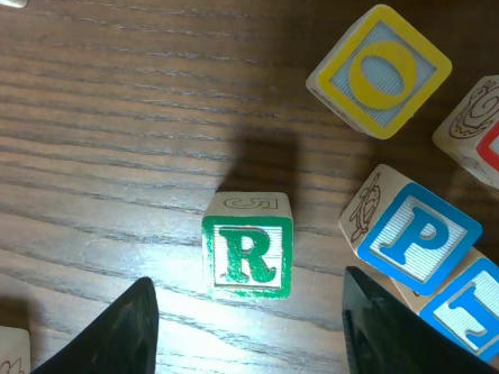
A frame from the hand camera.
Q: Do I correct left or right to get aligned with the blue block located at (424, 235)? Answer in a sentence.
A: To center on the blue block located at (424, 235), the arm must translate right.
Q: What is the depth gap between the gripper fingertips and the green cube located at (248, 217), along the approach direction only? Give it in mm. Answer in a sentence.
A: The approach-axis offset between the TCP and the green cube located at (248, 217) is 30 mm.
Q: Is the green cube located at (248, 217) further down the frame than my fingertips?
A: No.
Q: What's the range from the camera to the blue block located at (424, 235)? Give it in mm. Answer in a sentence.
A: The depth of the blue block located at (424, 235) is 117 mm.
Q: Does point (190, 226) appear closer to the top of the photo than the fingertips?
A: Yes.
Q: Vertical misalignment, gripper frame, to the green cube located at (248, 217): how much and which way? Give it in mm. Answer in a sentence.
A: Aligning the fingers with the green cube located at (248, 217), as seen in the wrist camera, takes a vertical move of 8 mm up.
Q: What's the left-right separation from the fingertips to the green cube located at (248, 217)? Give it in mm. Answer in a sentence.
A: For the fingers to line up with the green cube located at (248, 217), the hand should shift 3 mm to the right.
